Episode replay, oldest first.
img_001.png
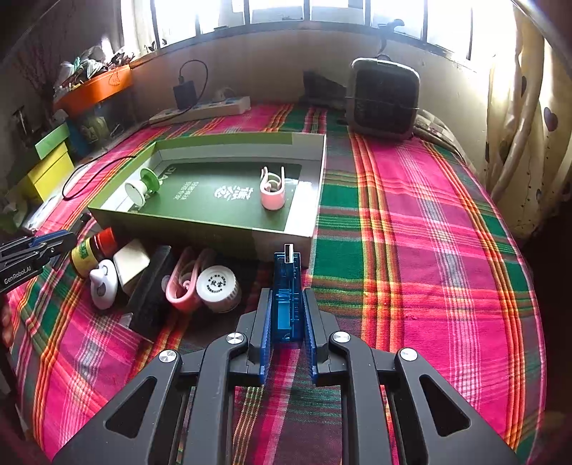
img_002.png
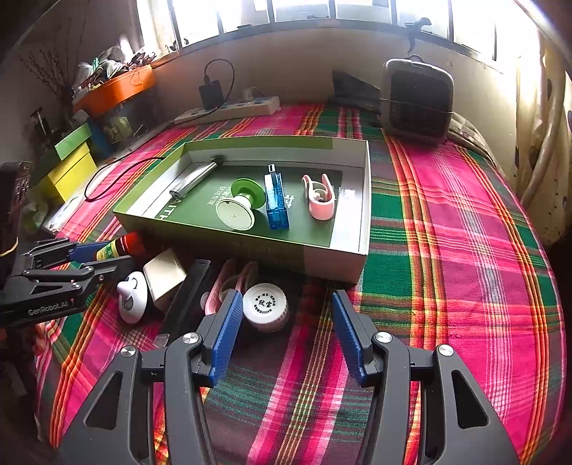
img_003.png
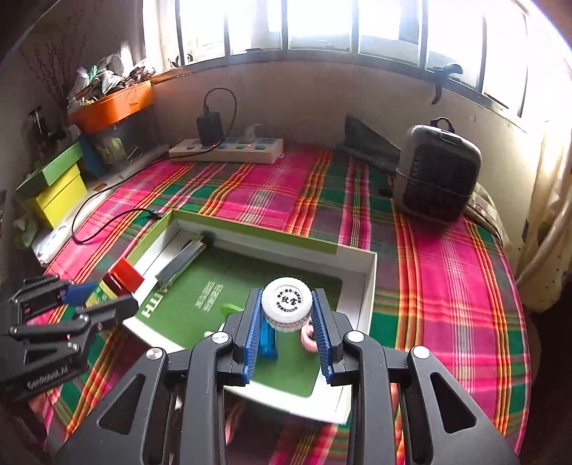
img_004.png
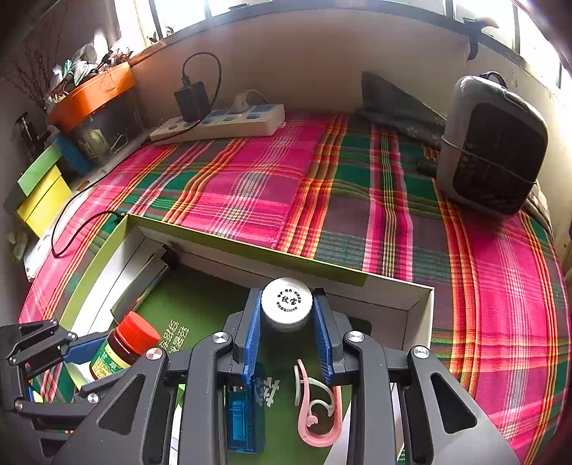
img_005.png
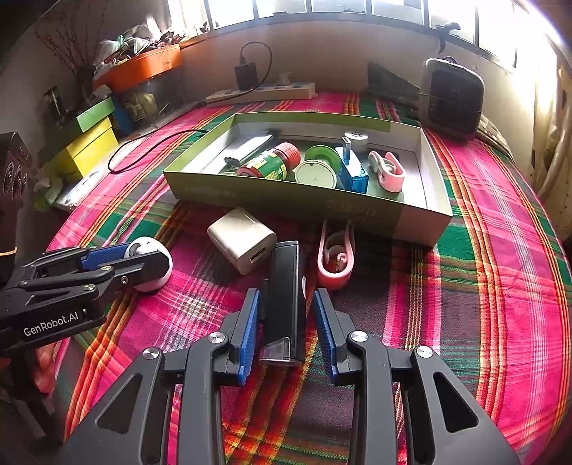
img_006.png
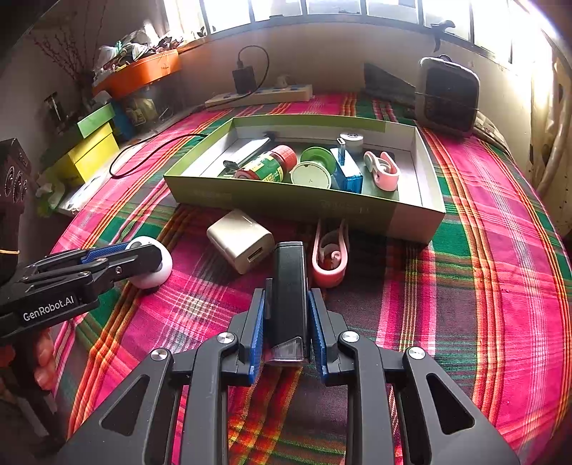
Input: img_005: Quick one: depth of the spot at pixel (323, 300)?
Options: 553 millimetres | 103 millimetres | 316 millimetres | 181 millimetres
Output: 103 millimetres
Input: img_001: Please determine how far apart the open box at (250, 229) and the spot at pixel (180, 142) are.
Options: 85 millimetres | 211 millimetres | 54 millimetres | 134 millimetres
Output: 211 millimetres
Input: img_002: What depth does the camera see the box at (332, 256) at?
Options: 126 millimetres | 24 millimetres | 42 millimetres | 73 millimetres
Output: 126 millimetres
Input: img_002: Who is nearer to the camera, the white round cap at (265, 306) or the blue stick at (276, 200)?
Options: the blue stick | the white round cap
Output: the white round cap
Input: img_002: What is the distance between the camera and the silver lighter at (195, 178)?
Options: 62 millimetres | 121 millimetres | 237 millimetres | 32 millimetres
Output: 237 millimetres
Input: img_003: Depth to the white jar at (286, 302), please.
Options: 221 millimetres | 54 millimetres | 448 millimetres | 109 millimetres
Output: 109 millimetres
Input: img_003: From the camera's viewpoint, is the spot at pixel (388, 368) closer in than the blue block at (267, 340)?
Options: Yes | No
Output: Yes
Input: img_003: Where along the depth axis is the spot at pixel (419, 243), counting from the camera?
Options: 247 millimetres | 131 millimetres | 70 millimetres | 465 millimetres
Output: 247 millimetres
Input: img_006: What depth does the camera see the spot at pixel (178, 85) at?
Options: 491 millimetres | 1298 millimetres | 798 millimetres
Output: 491 millimetres
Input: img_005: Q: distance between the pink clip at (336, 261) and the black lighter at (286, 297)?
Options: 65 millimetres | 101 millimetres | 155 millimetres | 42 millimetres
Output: 42 millimetres
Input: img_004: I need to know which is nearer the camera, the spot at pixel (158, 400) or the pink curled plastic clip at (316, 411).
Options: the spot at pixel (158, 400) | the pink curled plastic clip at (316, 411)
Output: the spot at pixel (158, 400)
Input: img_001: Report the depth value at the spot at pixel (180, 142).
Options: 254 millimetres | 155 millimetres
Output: 254 millimetres
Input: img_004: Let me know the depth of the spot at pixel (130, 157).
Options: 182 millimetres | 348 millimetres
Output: 348 millimetres
